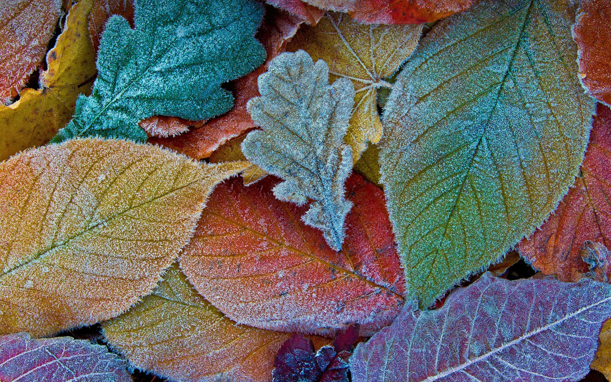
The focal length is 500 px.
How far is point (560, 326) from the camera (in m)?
0.17
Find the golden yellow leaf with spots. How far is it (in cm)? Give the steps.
Position in the image: (359, 65)
Opposite edges: (346, 15), (377, 140)
Size in pixels = √((377 − 346)² + (140 − 15)²) = 129 px
True size ≈ 4.8 cm
Distance = focal length × true size ÷ size in pixels = 500 × 4.8 ÷ 129 = 18.6 cm
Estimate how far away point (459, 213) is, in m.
0.18
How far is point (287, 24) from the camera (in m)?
0.18
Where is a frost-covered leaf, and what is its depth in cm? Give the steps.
Position in the image: (294, 262)
Opposite edges: (189, 244), (402, 280)
Size in pixels = √((402 − 189)² + (280 − 244)²) = 216 px
True size ≈ 8.0 cm
Distance = focal length × true size ÷ size in pixels = 500 × 8.0 ÷ 216 = 18.5 cm
